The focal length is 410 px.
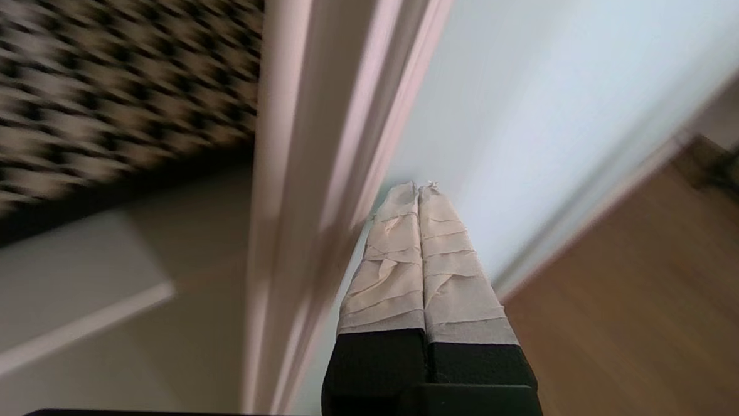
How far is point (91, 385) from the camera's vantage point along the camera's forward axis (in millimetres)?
229

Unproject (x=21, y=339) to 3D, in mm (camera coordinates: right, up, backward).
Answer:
(-197, -75, -231)

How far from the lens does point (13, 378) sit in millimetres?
218

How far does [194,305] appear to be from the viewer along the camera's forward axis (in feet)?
0.917

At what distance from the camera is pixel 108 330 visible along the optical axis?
24.7 cm

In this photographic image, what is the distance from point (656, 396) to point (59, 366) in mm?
1187

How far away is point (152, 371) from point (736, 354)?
4.782ft

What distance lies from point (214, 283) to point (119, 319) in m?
0.061

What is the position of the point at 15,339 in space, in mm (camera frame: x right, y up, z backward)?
(-200, -74, -230)

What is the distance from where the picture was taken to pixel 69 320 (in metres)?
0.245

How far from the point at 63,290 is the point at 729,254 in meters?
1.798

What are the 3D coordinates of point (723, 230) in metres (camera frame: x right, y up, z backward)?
(1.250, -0.080, -1.437)

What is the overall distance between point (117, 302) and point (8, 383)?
0.063 meters

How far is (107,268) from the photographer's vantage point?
0.274 metres

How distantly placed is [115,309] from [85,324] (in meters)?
0.017

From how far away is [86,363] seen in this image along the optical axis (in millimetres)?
233

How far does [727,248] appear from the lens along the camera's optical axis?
1.387m

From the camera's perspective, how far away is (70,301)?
0.252 metres
